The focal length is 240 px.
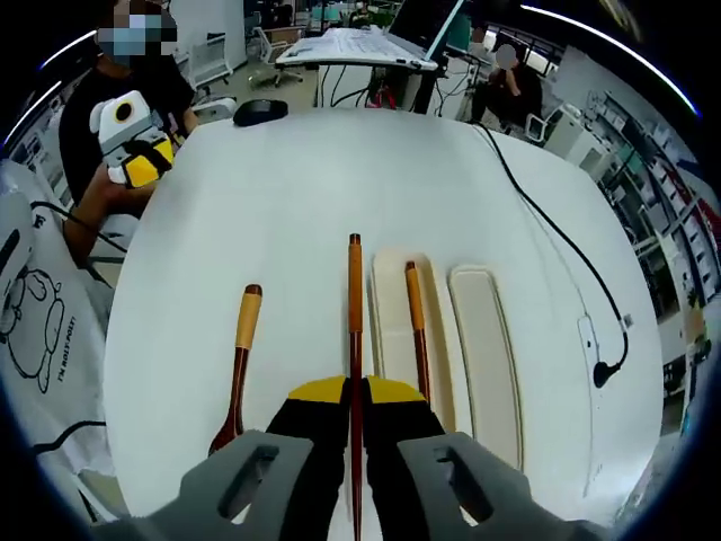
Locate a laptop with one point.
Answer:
(361, 45)

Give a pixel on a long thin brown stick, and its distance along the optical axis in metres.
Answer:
(355, 306), 0.142 metres

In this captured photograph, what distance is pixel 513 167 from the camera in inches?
13.80

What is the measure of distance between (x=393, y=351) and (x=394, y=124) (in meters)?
0.365

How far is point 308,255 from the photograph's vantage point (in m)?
0.212

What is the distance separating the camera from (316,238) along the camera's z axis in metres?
0.222

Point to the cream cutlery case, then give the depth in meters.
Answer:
[487,361], 0.179 meters

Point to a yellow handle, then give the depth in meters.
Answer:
[247,318], 0.170 meters

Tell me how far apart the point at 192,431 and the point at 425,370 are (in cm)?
19.9

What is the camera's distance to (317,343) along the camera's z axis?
0.578 ft

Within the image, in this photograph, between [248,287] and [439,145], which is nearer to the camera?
[248,287]

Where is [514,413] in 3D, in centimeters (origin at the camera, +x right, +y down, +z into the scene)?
(14.5, 13.3, 15.5)

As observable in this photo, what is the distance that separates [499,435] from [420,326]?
0.133 metres

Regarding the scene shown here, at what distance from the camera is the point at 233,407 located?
13.5 cm

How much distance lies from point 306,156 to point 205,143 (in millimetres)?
196

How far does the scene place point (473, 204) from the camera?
0.274 m

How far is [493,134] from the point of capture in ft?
1.356

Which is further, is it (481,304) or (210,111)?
(210,111)

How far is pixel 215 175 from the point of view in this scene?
256mm

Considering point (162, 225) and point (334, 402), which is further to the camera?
point (162, 225)

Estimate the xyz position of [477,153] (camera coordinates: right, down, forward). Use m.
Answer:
(0.211, -0.206, 0.347)

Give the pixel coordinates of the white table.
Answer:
(338, 169)

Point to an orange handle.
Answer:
[416,321]
